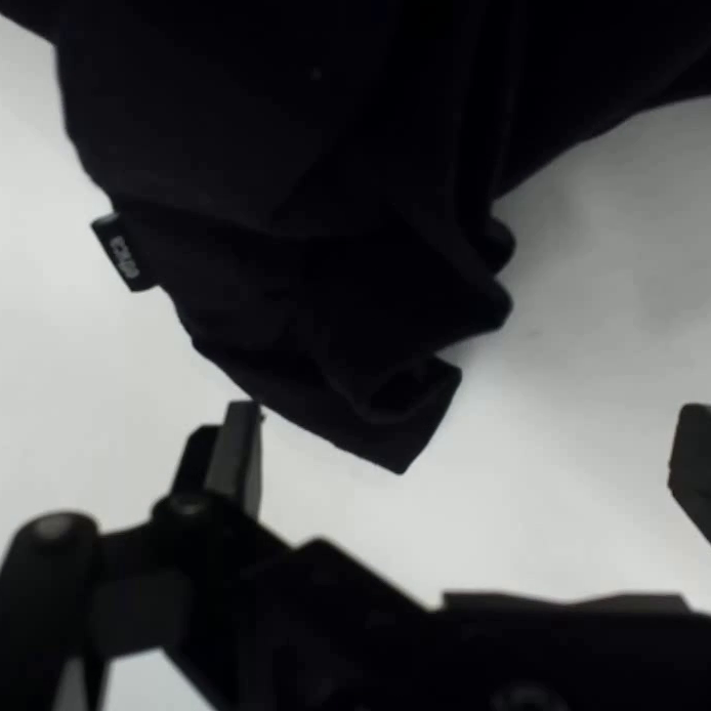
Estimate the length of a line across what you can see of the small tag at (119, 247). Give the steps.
True span ≈ 2.3 cm
Opposite edges: (103, 217), (142, 290)
Apparent span = √((142 - 103)² + (290 - 217)²) = 83 px
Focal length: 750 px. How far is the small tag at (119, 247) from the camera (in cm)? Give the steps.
Depth = focal length × true span / apparent span = 750 × 2.3 / 83 = 20.8 cm
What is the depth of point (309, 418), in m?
0.215
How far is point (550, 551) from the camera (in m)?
0.238
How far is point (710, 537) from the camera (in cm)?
14.7
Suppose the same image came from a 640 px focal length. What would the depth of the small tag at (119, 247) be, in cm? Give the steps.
Depth = focal length × true span / apparent span = 640 × 2.3 / 83 = 17.7 cm
